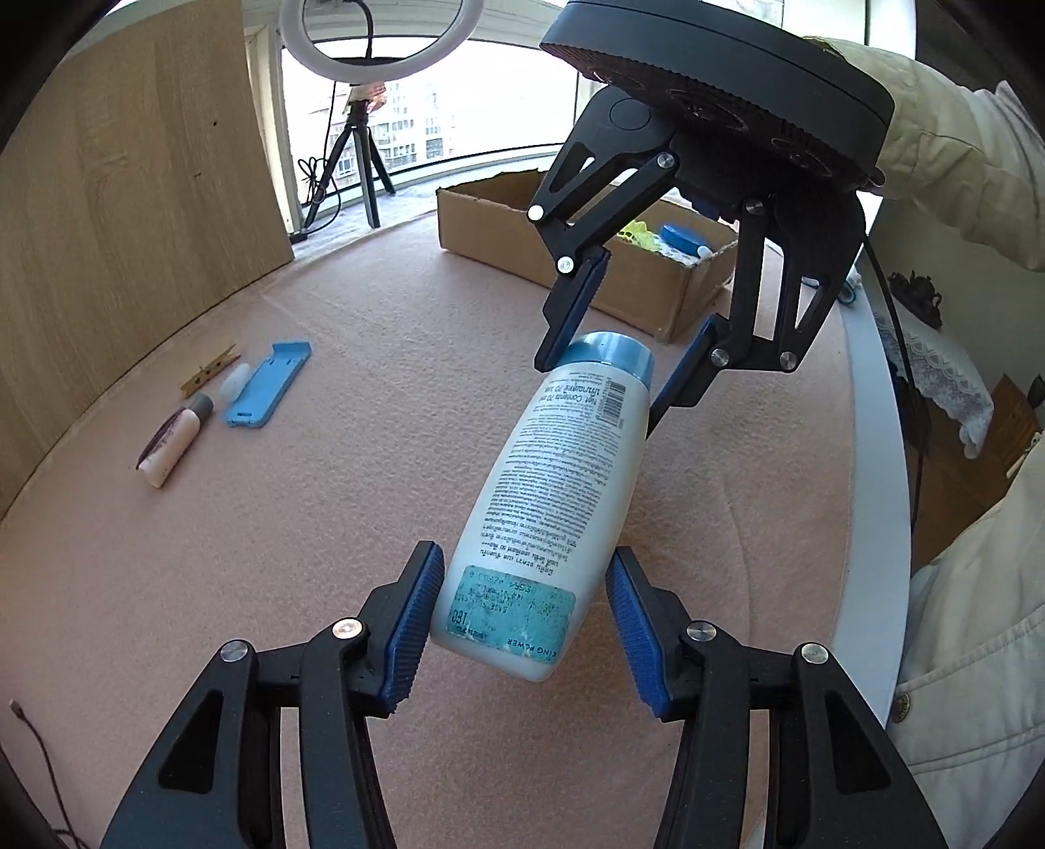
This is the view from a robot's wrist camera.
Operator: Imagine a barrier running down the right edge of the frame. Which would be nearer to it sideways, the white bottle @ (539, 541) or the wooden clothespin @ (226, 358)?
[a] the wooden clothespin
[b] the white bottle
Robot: b
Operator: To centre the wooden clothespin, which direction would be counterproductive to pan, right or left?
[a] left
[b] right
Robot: b
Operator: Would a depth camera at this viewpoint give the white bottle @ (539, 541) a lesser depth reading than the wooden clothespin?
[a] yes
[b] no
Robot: a
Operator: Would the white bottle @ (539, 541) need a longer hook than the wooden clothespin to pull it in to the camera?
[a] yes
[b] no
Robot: b
